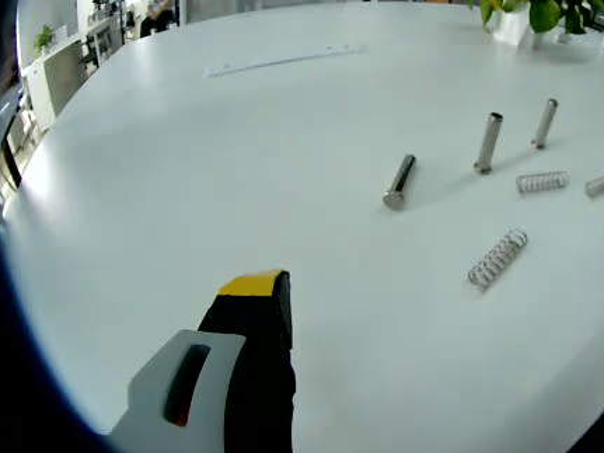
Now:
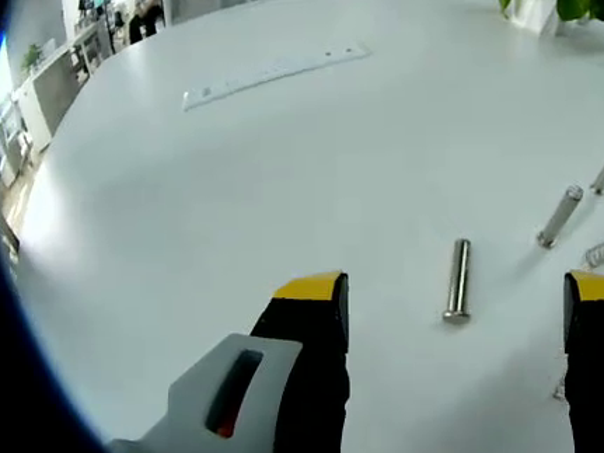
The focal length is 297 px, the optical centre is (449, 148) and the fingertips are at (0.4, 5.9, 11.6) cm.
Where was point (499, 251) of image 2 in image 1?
[439, 173]
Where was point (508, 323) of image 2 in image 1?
[436, 218]
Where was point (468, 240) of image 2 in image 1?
[415, 157]
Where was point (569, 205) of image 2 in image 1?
[493, 128]
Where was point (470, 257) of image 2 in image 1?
[414, 169]
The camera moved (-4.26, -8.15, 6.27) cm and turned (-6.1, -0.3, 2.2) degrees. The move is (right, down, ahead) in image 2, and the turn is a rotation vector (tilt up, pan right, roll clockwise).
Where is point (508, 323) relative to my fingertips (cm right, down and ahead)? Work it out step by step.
Match in image 1: (436, 218)
Lens distortion: too large to triangulate
Depth by eye ≈ 16.1 cm
Right of the camera ≈ 3.7 cm
Down from the camera ≈ 11.0 cm
Offset = (right, down, depth) - fingertips = (3.7, 11.0, 16.1) - (0.4, 5.9, 11.6) = (3.3, 5.1, 4.5) cm
Between the fingers? no
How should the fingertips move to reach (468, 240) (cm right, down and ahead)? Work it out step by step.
Match in image 1: (415, 157)
Lens distortion: small
Without the rotation = (415, 157) rotated by (6.1, 0.3, -2.2) degrees = (416, 127)
Parallax in y = 127 - 240 = -113 px
Pixels from centre = 127 - 148 = -21 px
Depth = (focal length · move down - pixels from centre · move ahead) / parallax = (297 · (-8.15) - (-21) · 6.27) / (-113) = (-2420.55 - (-131.67)) / (-113) = -2288.88 / (-113) = 20.3 cm
Right of the camera ≈ 1.4 cm
Down from the camera ≈ 6.5 cm
Offset = (right, down, depth) - fingertips = (1.4, 6.5, 20.3) - (0.4, 5.9, 11.6) = (1.0, 0.6, 8.7) cm
Between the fingers? no
